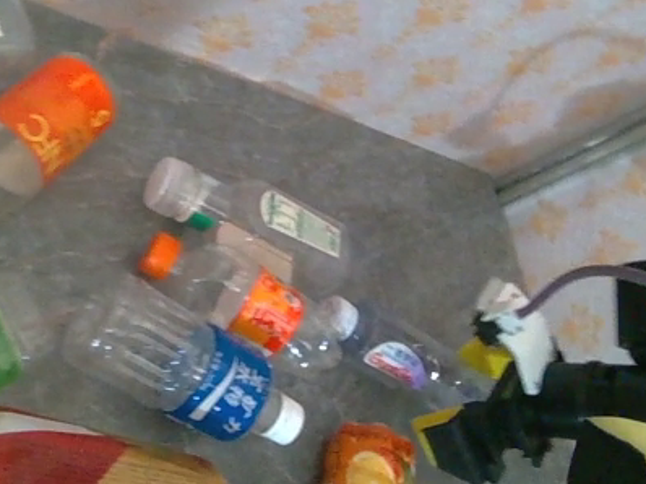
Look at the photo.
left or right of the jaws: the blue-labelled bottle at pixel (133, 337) The blue-labelled bottle at pixel (133, 337) lies to the gripper's left.
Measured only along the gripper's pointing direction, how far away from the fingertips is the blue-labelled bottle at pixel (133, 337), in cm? The axial distance from the jaws to the blue-labelled bottle at pixel (133, 337) is 22.3 cm.
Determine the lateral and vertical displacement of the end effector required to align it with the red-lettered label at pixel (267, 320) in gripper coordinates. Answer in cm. To center the red-lettered label at pixel (267, 320) on the tool axis, the gripper moves 0.8 cm right and 18.2 cm down.
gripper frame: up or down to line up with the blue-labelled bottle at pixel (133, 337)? In the tool frame, the vertical direction toward the blue-labelled bottle at pixel (133, 337) is down.
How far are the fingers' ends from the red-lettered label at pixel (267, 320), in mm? The red-lettered label at pixel (267, 320) lies roughly 344 mm from the fingertips.
